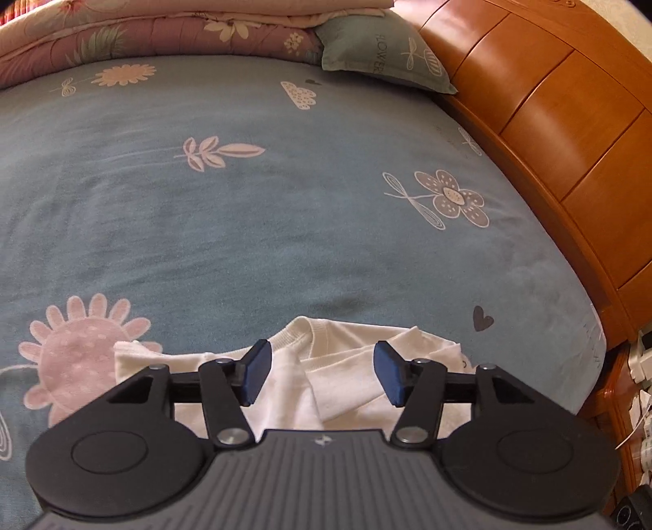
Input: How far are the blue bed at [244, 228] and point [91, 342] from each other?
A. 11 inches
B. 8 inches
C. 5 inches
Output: B. 8 inches
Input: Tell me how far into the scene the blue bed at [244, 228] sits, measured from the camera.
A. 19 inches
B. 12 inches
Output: B. 12 inches
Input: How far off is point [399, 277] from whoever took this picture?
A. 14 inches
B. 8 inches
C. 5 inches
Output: A. 14 inches
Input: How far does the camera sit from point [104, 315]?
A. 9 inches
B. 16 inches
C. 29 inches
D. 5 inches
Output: A. 9 inches
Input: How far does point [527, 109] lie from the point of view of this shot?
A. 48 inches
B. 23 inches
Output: B. 23 inches
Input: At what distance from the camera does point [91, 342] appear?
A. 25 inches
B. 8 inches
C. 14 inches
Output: B. 8 inches
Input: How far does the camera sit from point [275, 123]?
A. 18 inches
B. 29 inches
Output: A. 18 inches
